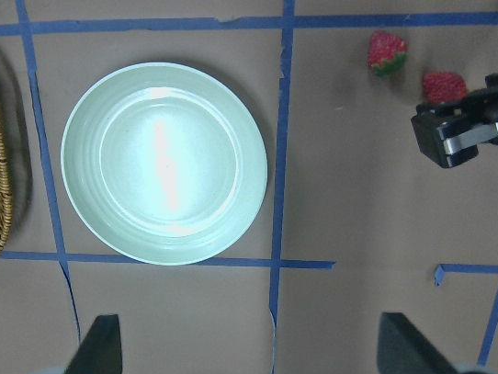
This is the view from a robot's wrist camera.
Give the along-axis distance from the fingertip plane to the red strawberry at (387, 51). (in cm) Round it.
22 cm or so.
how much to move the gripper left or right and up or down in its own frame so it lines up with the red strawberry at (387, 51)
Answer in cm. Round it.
Move 12 cm right and 13 cm up.
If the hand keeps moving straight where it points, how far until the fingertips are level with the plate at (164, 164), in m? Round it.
0.27 m in the pointing direction.
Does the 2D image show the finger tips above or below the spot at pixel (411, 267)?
The finger tips appear below the spot at pixel (411, 267) in the 2D image.
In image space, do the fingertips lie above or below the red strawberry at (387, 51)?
In the photo, the fingertips are below the red strawberry at (387, 51).
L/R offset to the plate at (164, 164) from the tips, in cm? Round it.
Close to 7 cm left.
